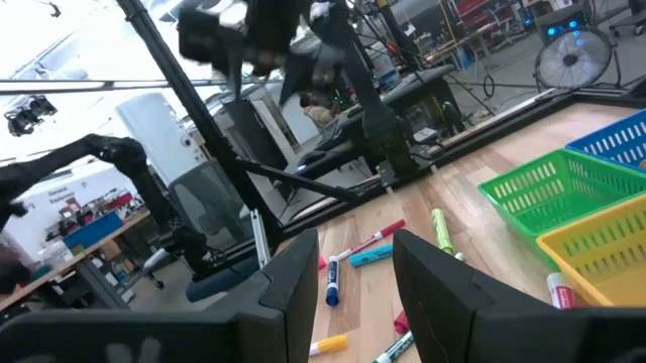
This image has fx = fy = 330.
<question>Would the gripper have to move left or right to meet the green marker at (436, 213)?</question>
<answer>right</answer>
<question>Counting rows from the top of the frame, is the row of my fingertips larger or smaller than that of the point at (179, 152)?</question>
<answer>larger</answer>
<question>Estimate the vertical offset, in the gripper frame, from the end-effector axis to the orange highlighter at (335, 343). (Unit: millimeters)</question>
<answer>down by 249 mm</answer>
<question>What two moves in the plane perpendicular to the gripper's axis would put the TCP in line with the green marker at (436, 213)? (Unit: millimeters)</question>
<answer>right by 164 mm and down by 167 mm</answer>
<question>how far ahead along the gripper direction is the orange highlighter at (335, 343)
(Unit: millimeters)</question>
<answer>approx. 193 mm</answer>
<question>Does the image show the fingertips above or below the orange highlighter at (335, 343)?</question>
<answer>above</answer>
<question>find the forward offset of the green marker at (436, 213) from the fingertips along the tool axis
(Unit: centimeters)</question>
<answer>approx. 36.9 cm</answer>
